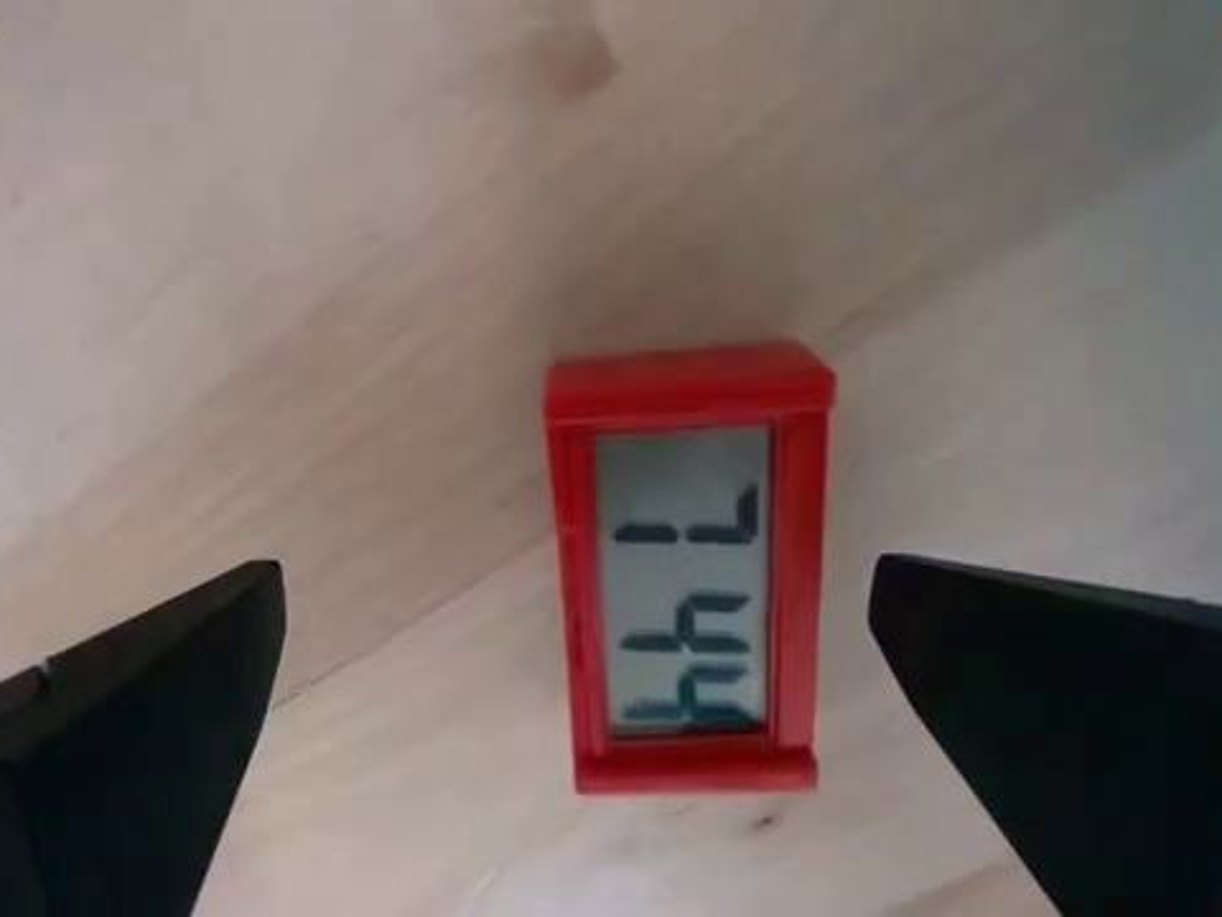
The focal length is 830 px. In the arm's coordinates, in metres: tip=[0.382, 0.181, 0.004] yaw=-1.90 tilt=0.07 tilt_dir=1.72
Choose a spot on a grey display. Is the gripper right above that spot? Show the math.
Grey display: at (686, 574)
Going straight down, the gripper lands at: (590, 586)
Gap right in the picture ≈ 0.012 m
Gap up in the picture ≈ 0.001 m
Picture right, in the arm's axes = (cos(yaw), sin(yaw)) = (cos(-1.90), sin(-1.90)) = (-0.323, -0.946)
Picture up, in the arm's axes = (-sin(yaw), cos(yaw)) = (0.946, -0.323)
Move = gap right × picture right + gap up × picture up = 0.012 × (-0.323, -0.946) + 0.001 × (0.946, -0.323) = (-0.003, -0.012) m
New position = tip + move = (0.382, 0.181) + (-0.003, -0.012) = (0.379, 0.169) m
Distance to move = √((-0.003)² + (-0.012)²) = 0.012 m
Lined up (within 0.02 m)? 0.012 < 0.02, so yes
